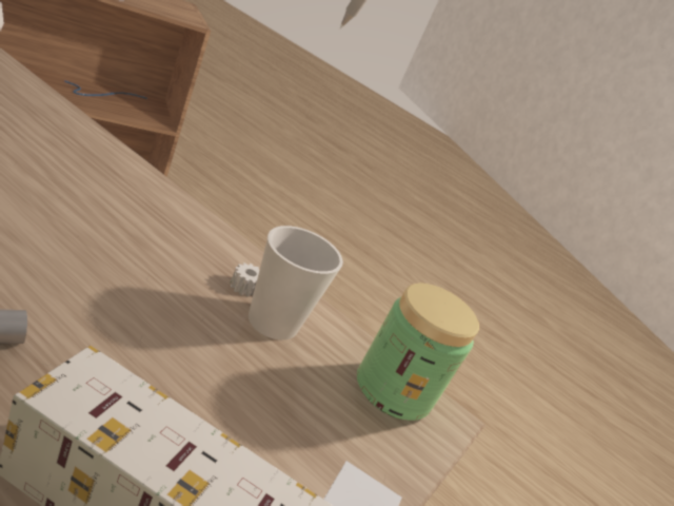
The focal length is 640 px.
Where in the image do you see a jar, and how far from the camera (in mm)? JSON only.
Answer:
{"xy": [417, 351], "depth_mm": 575}

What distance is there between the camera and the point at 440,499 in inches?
69.29

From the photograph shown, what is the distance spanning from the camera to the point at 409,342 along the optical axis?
1.892 ft

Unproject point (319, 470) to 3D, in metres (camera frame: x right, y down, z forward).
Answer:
(-0.014, 0.180, 0.526)

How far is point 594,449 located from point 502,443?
0.416 m

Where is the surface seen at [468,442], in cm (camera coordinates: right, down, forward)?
(13.0, 18.8, 63.2)

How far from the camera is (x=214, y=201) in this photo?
8.715 ft

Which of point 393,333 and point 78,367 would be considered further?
point 393,333

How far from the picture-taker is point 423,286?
0.619 metres

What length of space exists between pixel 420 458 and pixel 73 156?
547 mm

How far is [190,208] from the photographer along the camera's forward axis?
2.613 ft

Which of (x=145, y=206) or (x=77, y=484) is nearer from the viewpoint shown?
(x=77, y=484)

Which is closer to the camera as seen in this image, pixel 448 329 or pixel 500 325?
pixel 448 329

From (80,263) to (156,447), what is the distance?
0.295 metres

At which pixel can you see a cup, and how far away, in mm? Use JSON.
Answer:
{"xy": [291, 283], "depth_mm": 602}

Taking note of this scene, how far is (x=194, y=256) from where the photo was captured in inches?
28.02

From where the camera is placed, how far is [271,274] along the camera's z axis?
1.998ft

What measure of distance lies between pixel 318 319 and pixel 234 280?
4.02 inches

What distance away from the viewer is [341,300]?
2.407 meters

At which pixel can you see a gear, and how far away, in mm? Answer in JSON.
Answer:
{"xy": [244, 278], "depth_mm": 680}
